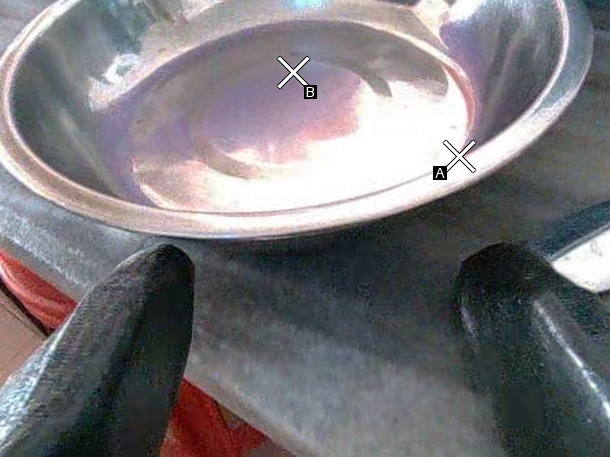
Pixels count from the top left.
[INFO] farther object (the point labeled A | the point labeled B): the point labeled B
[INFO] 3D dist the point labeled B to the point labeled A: 6.5 cm
